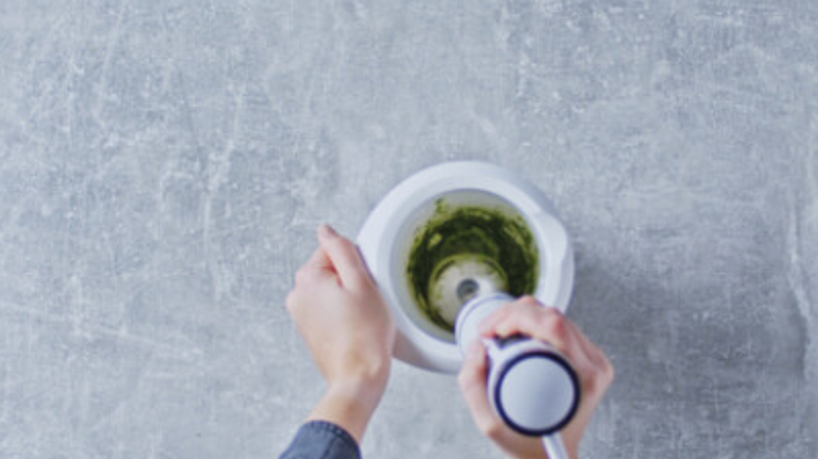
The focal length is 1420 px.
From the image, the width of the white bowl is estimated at 15.7 centimetres.
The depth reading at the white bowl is 113.1 centimetres.
